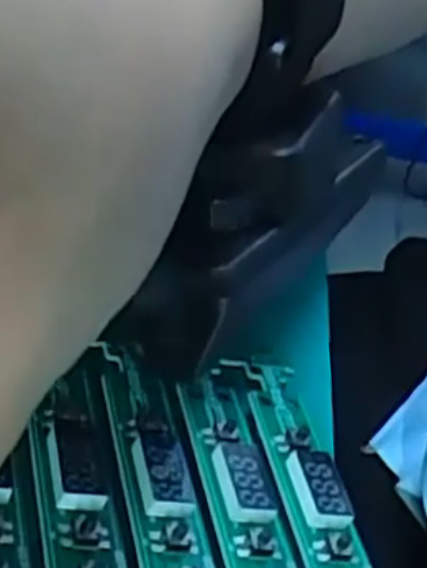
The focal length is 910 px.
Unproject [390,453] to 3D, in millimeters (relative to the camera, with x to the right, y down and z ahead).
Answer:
(68, 66, 354)

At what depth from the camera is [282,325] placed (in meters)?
0.209

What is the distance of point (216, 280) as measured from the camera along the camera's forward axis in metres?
0.164

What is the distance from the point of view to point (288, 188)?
174 mm

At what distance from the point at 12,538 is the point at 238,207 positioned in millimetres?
72

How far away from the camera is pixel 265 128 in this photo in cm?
16.8

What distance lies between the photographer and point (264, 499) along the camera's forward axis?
0.166 meters

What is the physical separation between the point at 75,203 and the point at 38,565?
0.211 ft

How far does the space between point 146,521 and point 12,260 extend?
2.72 inches

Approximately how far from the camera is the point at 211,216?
0.168m

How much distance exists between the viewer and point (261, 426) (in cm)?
18.9

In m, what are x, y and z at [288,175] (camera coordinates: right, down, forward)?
(0.014, -0.020, 0.173)

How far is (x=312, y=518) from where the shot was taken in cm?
17.1

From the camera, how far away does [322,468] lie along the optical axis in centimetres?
17.9

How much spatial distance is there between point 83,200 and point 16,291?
13mm

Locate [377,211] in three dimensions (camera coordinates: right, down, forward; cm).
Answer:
(18.7, -8.2, 108.9)
